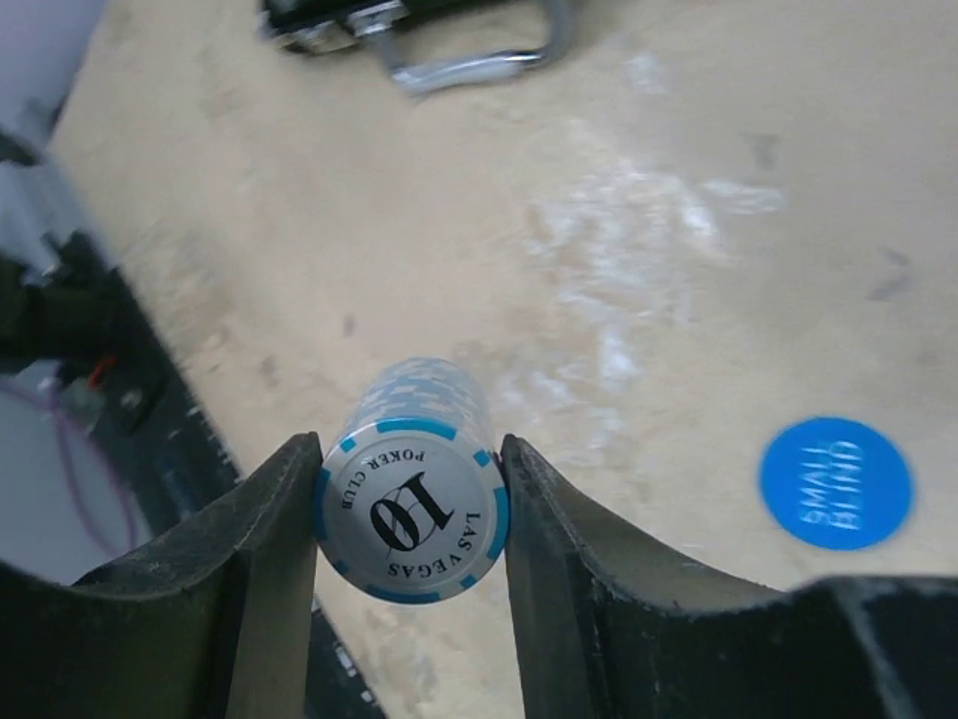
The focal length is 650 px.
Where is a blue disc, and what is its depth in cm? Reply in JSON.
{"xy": [837, 487], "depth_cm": 24.4}
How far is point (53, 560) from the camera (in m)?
0.60
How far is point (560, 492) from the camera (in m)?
0.11
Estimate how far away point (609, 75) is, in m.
0.30
